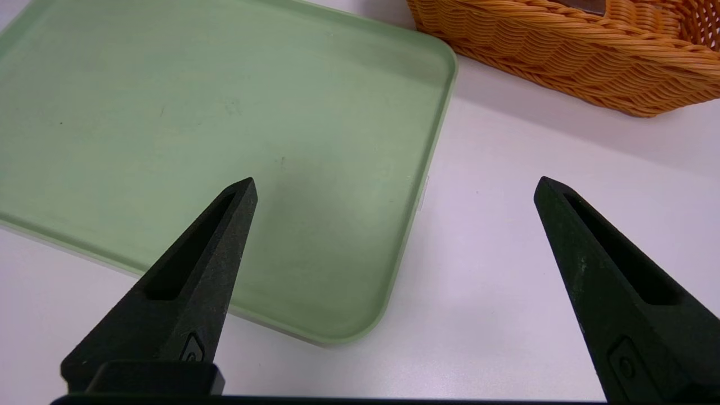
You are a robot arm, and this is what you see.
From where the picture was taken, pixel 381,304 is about 24.6 cm away.
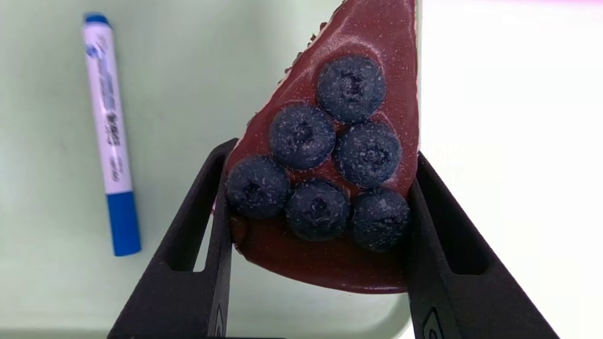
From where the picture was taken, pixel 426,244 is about 9.4 cm away.
